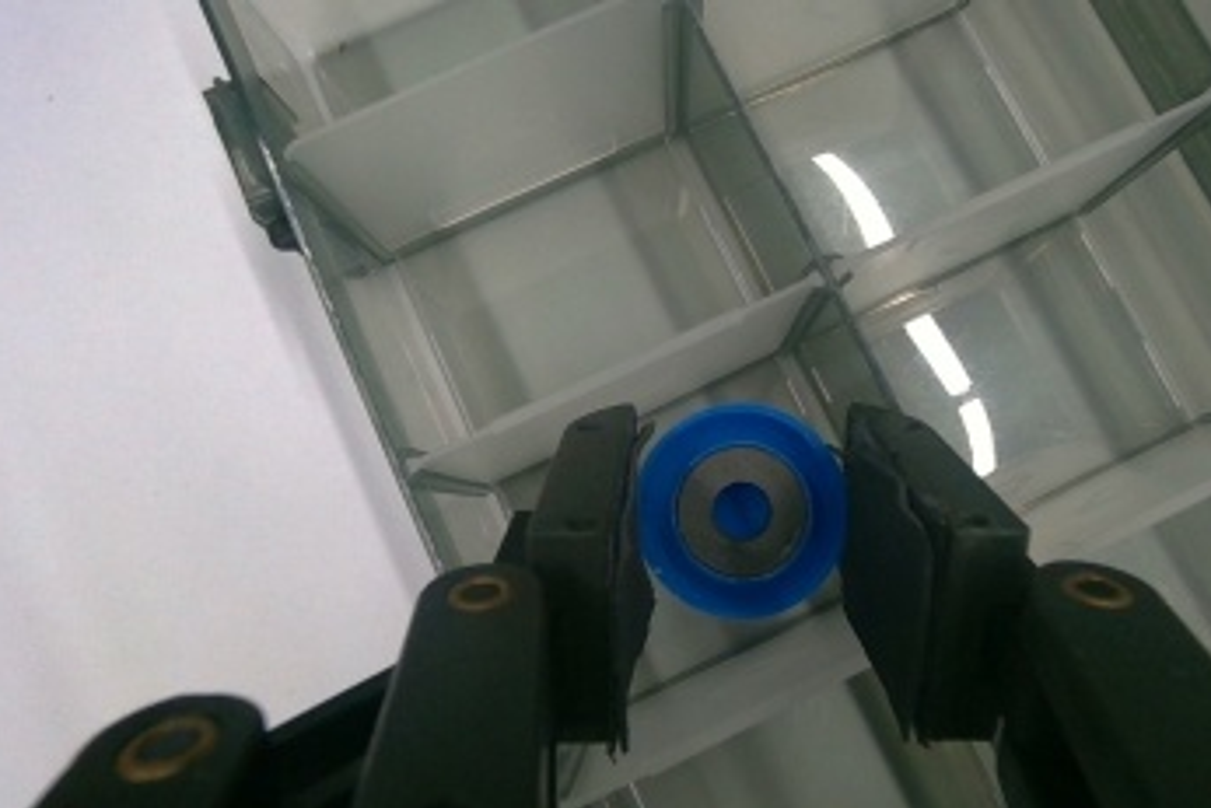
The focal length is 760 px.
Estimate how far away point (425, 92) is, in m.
0.107
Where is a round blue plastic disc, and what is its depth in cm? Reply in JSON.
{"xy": [754, 431], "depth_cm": 9.3}
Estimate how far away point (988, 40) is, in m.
0.153
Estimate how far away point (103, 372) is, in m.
0.145
